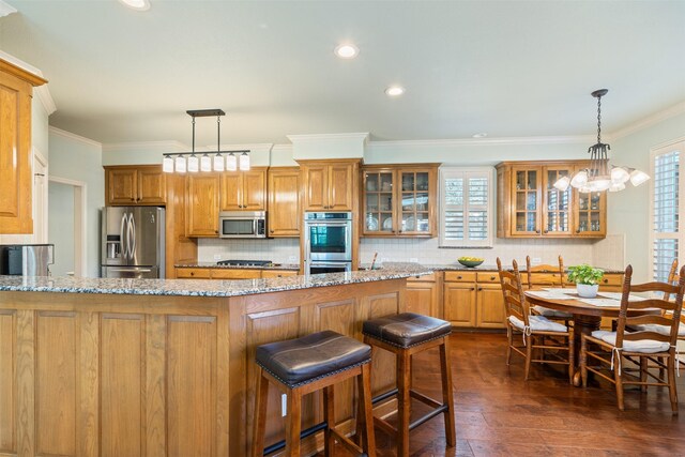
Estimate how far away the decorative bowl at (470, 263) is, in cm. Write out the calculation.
Edges: (457, 261), (483, 262)
Actual size ≈ 35.4 cm
Size in pixels = √((483 - 457)² + (262 - 261)²) = 26 px
Focal length ≈ 320 px
Distance from the camera = focal length × actual size / size in pixels = 320 × 35.4 / 26 = 435.7 cm
